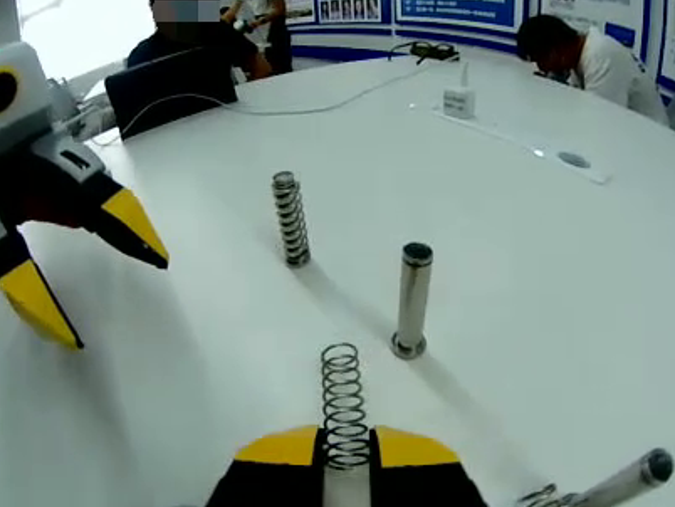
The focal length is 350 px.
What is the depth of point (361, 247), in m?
0.22
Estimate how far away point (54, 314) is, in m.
0.11
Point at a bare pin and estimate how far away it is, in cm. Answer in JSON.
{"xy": [410, 297], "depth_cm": 13.6}
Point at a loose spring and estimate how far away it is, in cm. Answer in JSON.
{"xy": [343, 403], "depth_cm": 14.2}
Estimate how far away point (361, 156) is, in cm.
33.5
